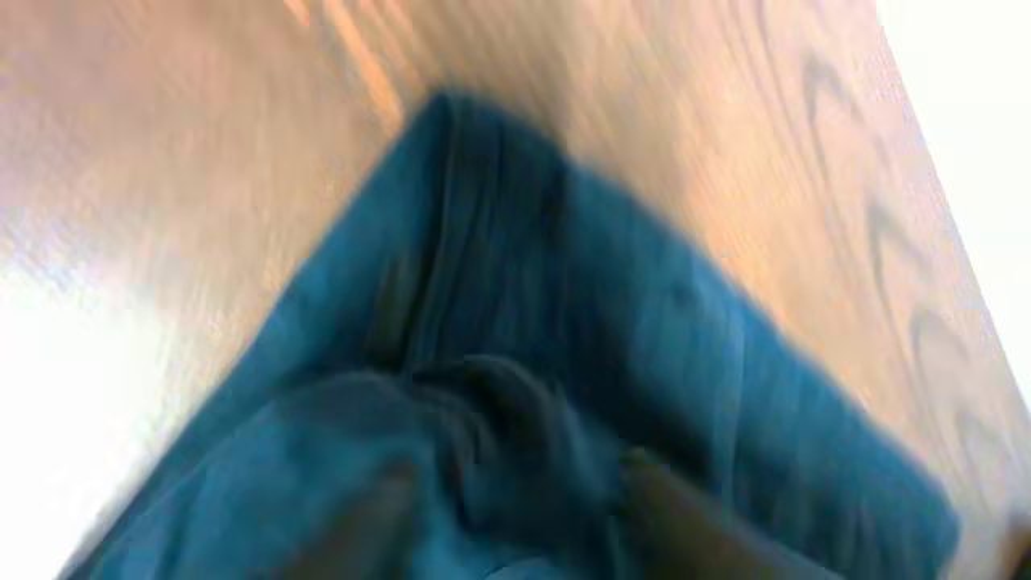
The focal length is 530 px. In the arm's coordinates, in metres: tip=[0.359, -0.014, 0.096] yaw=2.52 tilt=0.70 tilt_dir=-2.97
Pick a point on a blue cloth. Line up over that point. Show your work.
Blue cloth: pixel (506, 339)
Where the gripper would land: (363, 388)
Gap right in the image ≈ 0.058 m
Gap up in the image ≈ 0.017 m
Image right, in the arm's axes = (cos(yaw), sin(yaw)) = (cos(2.52), sin(2.52)) = (-0.813, 0.582)
Image up, in the arm's axes = (-sin(yaw), cos(yaw)) = (-0.582, -0.813)
Move = gap right × image right + gap up × image up = 0.058 × (-0.813, 0.582) + 0.017 × (-0.582, -0.813) = (-0.057, 0.020) m
Target = tip + move = (0.359, -0.014) + (-0.057, 0.020) = (0.302, 0.006) m
Length of the move = √((-0.057)² + 0.020²) = 0.060 m
Lined up to begin with (within 0.02 m)? 0.060 ≥ 0.02, so no
